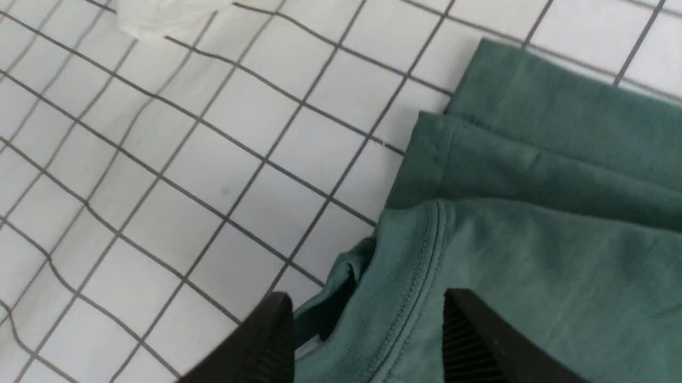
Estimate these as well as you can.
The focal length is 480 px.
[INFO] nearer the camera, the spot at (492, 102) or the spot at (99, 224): the spot at (492, 102)
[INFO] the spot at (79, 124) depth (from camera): 12.8in
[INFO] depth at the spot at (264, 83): 11.1in
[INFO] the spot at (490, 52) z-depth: 9.4in
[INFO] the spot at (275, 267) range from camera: 9.8in
